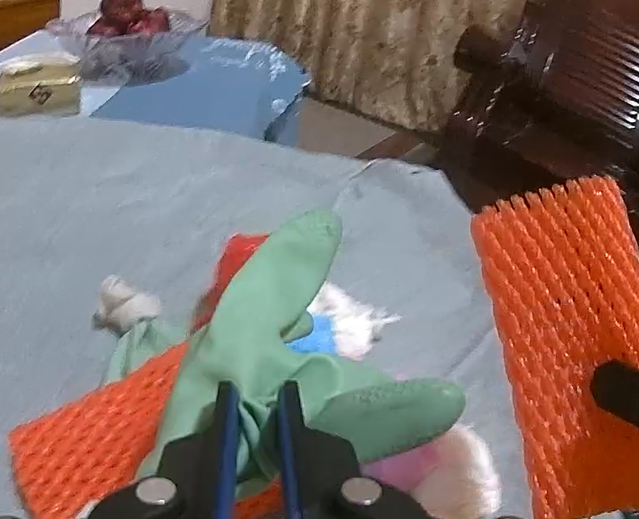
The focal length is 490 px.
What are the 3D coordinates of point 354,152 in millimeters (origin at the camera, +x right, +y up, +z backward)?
(138, 409, -1863)

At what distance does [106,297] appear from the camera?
28.9 centimetres

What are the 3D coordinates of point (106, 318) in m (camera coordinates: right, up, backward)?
(-0.142, -0.040, -0.306)

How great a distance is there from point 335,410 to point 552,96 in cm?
182.1

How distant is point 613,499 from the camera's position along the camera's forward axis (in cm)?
14.7

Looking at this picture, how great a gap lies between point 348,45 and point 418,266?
2.030 m

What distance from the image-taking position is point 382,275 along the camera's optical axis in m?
0.403

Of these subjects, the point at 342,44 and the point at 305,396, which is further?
the point at 342,44

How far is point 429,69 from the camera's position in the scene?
2.079 metres

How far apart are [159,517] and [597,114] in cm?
189.2

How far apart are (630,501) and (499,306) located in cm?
9.7

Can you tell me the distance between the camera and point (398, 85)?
218.0cm

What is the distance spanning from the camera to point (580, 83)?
1546 mm

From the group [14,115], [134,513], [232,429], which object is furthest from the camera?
[14,115]

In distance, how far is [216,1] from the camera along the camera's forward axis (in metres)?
2.358

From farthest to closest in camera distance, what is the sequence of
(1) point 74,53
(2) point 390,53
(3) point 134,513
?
(2) point 390,53 > (1) point 74,53 > (3) point 134,513

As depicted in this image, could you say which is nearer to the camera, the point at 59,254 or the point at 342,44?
the point at 59,254

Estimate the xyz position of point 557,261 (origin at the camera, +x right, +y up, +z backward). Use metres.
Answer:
(0.095, 0.000, -0.179)

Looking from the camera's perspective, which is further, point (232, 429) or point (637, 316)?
point (637, 316)

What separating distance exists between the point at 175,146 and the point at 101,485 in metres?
0.406

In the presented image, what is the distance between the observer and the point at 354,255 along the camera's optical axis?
417 millimetres

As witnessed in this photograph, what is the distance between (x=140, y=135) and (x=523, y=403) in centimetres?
49.0

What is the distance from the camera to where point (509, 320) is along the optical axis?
0.182m
